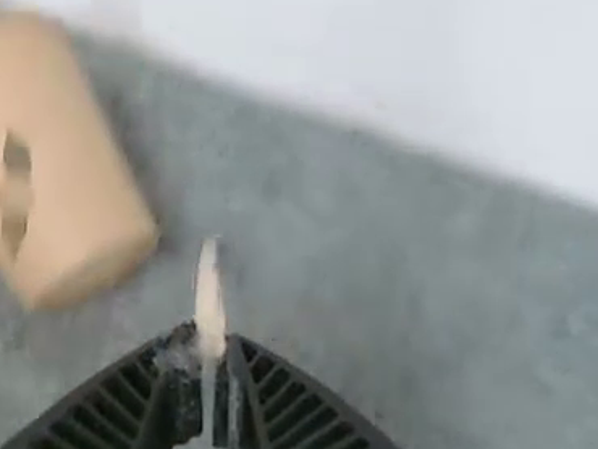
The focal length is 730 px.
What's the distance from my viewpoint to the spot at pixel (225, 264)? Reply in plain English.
I'd estimate 30.6 cm.
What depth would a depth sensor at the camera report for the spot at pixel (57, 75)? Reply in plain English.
Close to 25.1 cm.
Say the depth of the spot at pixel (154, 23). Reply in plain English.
That's 35.1 cm.
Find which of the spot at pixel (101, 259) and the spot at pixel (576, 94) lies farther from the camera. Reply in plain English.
The spot at pixel (576, 94), it's more distant.
